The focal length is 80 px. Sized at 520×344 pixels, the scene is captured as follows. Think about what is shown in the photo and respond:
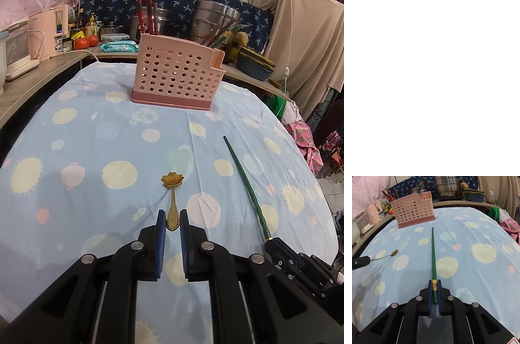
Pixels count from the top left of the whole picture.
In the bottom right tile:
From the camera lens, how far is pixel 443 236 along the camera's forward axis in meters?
0.22

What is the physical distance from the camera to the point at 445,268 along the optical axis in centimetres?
14.6

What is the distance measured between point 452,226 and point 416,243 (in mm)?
130

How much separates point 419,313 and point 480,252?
0.534 ft

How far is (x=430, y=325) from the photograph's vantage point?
8.3 centimetres

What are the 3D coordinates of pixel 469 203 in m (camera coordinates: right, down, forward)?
(0.297, -0.508, 0.539)

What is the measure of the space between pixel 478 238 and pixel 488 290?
14.0 cm

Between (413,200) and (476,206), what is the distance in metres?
0.67

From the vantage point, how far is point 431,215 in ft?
1.05

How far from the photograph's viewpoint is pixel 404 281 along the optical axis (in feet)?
0.46

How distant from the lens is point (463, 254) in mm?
161

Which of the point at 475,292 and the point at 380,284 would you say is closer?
the point at 475,292

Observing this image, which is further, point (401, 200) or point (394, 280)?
point (401, 200)

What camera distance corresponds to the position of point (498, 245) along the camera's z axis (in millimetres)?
161

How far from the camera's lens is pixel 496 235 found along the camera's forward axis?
0.19 meters

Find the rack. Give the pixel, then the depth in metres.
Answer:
(413,210), 0.290 metres

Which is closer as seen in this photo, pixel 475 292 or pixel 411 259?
pixel 475 292

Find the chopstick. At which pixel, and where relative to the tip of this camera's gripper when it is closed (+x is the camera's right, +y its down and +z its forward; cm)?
[433, 256], offset (-0.5, -4.9, 3.9)

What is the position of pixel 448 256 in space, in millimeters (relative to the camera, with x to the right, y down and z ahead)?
(25, -8, 165)
